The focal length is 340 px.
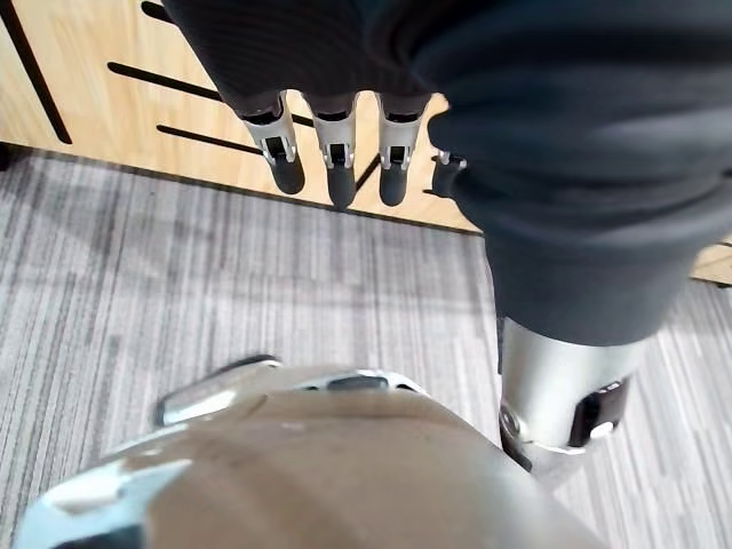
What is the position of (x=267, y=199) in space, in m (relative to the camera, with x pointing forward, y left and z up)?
(0.700, 0.220, 0.173)

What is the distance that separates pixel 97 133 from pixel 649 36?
0.612 metres

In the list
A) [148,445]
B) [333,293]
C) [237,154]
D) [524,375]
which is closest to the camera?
[524,375]

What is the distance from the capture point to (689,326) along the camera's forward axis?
3.895 feet

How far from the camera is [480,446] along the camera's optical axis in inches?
5.14

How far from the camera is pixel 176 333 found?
56.6cm

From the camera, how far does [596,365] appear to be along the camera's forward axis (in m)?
0.080

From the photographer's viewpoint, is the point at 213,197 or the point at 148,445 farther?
the point at 213,197

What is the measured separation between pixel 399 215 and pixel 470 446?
0.632 meters

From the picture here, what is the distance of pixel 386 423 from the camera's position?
15.0 centimetres

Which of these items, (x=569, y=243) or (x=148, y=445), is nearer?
(x=569, y=243)

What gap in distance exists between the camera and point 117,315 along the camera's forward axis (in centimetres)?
54.0

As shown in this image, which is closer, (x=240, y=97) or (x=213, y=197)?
(x=240, y=97)

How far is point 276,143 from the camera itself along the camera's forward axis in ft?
0.451

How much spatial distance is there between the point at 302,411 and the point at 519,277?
0.132 m

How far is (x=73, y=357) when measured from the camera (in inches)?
19.87

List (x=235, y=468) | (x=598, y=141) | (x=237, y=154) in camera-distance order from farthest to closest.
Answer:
(x=237, y=154)
(x=235, y=468)
(x=598, y=141)

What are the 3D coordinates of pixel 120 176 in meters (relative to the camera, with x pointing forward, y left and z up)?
(0.599, 0.440, 0.187)

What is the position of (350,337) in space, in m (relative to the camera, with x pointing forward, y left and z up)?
(0.689, 0.050, -0.105)

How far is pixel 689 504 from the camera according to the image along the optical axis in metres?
0.942

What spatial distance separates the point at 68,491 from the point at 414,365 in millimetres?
627

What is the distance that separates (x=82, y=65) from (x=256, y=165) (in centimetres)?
22.3

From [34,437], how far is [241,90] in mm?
618
